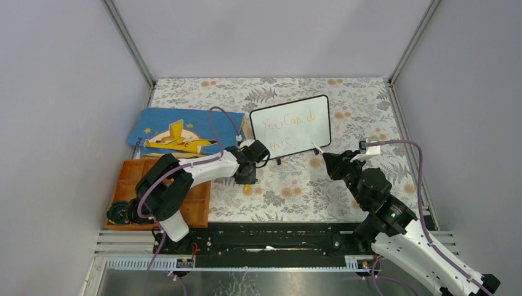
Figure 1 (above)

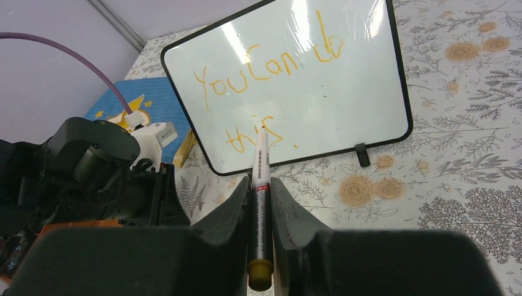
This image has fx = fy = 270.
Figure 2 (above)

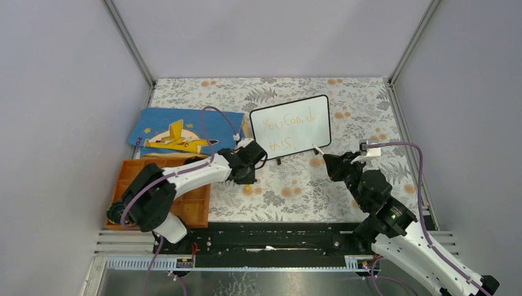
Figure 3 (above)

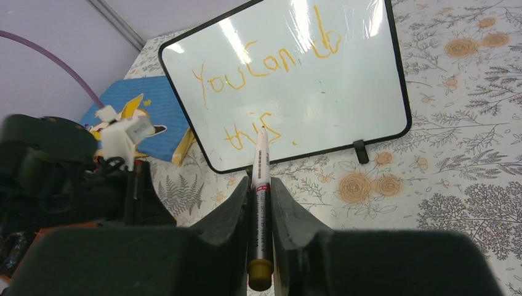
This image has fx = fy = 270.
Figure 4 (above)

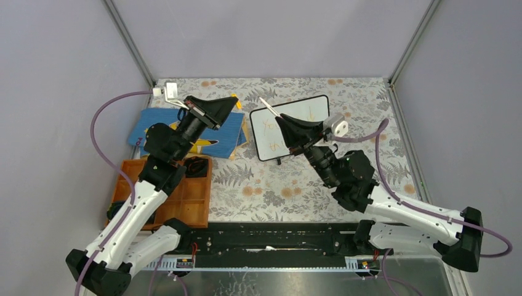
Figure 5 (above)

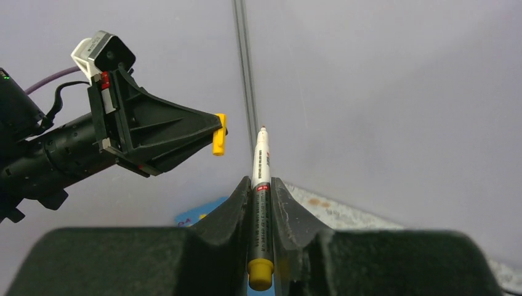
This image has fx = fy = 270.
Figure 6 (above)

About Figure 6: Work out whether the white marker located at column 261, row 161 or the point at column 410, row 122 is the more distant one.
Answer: the point at column 410, row 122
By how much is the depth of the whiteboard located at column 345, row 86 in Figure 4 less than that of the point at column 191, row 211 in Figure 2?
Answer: 0.131 m
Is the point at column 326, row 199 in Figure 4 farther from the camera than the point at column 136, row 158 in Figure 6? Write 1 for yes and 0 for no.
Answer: 1
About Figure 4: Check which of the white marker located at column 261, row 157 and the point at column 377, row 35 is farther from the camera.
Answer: the point at column 377, row 35
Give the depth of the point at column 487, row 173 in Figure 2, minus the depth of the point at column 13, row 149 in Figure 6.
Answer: 0.060 m
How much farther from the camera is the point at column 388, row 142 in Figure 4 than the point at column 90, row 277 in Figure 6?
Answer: 0.333 m
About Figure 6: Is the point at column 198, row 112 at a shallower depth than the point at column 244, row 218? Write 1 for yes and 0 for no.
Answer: 0
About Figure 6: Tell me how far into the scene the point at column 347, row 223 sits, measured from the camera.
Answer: 0.761 m
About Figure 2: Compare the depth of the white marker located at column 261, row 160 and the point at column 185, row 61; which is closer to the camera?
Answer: the white marker located at column 261, row 160
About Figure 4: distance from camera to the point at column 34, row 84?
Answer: 0.674 m
